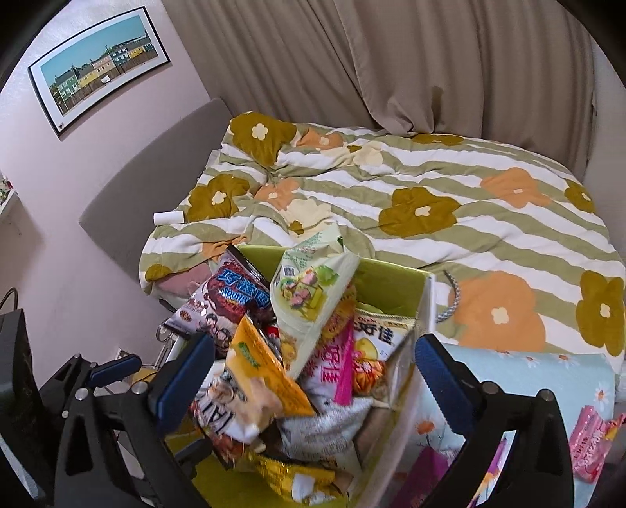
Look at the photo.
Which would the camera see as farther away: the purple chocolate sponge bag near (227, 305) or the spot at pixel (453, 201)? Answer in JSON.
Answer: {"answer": "spot at pixel (453, 201)"}
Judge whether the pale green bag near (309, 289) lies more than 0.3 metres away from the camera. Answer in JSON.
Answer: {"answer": false}
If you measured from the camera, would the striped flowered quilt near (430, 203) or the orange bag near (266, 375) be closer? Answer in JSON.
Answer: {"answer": "orange bag"}
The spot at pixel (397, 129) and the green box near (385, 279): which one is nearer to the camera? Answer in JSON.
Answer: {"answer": "green box near (385, 279)"}
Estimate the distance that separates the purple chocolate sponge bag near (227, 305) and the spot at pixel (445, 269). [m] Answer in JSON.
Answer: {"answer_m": 0.472}
